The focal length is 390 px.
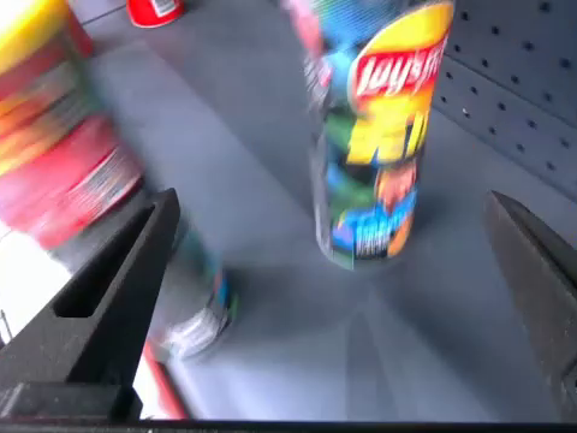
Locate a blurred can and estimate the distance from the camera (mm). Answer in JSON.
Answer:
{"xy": [35, 108], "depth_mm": 93}

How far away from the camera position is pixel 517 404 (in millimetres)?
205

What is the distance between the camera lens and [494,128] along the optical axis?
29.6cm

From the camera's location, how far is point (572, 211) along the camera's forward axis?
0.264 m

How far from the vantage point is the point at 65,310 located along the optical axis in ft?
0.274

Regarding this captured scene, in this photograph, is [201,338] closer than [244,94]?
Yes

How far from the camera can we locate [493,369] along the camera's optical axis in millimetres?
215

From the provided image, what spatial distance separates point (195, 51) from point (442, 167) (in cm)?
29.3

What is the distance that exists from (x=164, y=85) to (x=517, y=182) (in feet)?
1.092

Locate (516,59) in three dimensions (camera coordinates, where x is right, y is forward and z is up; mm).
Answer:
(149, 253, 102)

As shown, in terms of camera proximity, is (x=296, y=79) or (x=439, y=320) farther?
(x=296, y=79)

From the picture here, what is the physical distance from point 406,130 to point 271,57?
29.0cm

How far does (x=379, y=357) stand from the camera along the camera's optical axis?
8.90 inches

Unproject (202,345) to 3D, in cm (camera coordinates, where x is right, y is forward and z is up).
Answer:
(-5.2, 23.9, -7.8)

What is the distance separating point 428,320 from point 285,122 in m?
0.204

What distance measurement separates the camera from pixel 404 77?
13.2cm

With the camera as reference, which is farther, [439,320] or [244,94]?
[244,94]

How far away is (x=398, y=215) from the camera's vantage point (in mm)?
212
